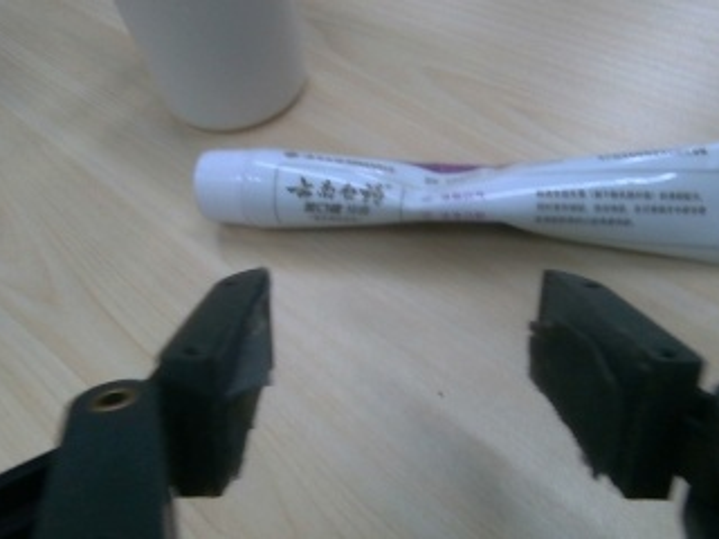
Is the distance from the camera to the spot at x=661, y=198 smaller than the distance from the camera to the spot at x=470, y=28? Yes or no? yes
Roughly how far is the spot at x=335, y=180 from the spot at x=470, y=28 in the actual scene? around 6.1 inches
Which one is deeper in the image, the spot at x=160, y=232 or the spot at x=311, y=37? the spot at x=311, y=37
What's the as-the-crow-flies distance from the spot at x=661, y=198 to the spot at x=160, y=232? around 7.1 inches
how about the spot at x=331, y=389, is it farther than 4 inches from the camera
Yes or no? yes
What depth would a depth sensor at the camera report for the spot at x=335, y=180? around 6.5 inches
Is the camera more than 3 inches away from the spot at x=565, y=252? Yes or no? yes
